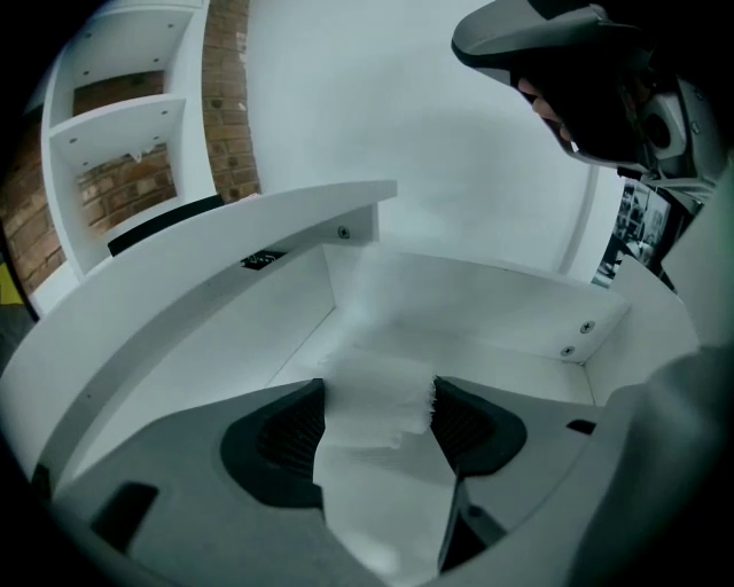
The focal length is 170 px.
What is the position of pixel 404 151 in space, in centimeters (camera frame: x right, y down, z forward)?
(7.9, -34.8, 34.9)

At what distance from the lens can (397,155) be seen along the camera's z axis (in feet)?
1.178

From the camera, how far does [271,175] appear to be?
512 mm

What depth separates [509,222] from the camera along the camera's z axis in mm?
346

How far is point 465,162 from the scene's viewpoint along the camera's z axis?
0.313 meters

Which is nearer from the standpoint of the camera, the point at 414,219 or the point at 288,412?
the point at 288,412

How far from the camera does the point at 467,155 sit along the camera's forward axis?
0.302 metres

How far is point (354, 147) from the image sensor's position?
14.91 inches

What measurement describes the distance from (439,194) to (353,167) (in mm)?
242

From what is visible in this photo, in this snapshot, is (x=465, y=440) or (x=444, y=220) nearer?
(x=465, y=440)

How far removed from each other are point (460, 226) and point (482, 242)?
7.3 centimetres

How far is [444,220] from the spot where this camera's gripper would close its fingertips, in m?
0.430

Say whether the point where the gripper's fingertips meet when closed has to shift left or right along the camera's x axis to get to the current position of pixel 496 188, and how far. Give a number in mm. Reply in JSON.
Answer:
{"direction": "right", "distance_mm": 283}

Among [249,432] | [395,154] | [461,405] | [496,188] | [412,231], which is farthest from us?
[412,231]

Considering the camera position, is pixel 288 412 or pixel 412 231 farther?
pixel 412 231

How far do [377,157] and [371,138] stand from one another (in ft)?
0.181

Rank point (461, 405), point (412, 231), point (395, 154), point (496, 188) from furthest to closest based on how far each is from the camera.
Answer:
point (412, 231)
point (395, 154)
point (496, 188)
point (461, 405)

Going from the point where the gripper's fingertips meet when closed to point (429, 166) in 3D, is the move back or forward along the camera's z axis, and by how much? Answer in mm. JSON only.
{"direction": "forward", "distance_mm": 240}

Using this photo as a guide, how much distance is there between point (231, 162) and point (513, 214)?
2.893 ft

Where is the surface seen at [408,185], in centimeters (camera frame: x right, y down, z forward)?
(9.5, -27.9, 39.5)

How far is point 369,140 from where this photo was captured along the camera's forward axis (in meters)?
0.357

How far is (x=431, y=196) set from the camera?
390 millimetres

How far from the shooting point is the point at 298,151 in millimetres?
430

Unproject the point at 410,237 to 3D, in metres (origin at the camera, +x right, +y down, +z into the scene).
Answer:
(0.110, -0.162, 0.476)

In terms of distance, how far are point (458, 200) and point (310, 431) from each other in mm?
488

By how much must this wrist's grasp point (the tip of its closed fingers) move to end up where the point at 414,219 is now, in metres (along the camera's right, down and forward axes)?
(0.108, -0.256, 0.331)
